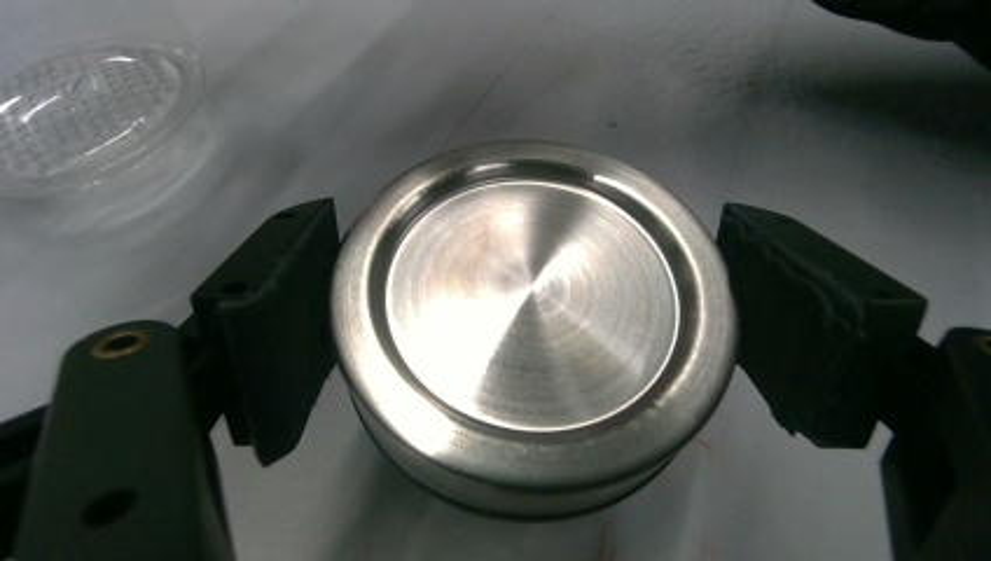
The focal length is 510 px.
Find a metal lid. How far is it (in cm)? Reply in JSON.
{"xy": [534, 321], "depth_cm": 8.6}
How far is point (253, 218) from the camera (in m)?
0.152
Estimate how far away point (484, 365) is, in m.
0.081
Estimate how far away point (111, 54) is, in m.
0.190
